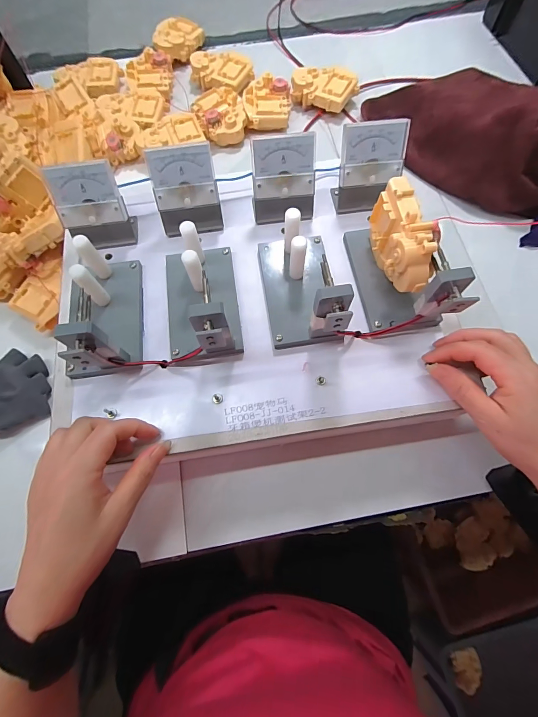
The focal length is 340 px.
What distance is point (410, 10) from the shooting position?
65.4cm

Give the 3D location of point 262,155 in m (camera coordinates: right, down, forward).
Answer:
(-0.006, -0.200, 0.333)

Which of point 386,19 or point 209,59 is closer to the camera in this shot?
point 209,59

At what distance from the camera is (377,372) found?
321mm

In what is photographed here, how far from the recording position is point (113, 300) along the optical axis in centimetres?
34.1

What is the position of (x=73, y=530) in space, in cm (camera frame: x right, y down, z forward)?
(-13.2, 11.6, 22.8)

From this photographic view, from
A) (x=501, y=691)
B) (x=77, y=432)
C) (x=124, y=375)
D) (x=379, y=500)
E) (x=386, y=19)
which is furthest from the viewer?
(x=501, y=691)

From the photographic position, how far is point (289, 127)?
533 mm

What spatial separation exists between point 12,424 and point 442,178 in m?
0.620

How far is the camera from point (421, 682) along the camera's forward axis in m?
0.900

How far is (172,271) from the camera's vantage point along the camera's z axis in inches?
13.79

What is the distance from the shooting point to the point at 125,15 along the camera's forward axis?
0.641 m

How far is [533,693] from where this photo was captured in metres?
0.894

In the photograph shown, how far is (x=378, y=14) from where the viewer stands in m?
0.653

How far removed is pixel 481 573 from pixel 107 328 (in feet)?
3.766

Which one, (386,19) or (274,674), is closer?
(274,674)

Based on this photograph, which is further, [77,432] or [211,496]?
[211,496]

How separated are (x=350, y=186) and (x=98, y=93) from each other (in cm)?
45.0

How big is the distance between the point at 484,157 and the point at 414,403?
1.158 ft

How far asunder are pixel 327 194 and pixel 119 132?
12.44 inches

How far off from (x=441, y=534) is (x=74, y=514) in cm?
104.8

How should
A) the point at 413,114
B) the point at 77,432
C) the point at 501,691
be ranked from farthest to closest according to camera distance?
1. the point at 501,691
2. the point at 413,114
3. the point at 77,432

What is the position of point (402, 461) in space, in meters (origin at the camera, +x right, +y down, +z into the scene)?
(0.144, 0.112, 0.366)
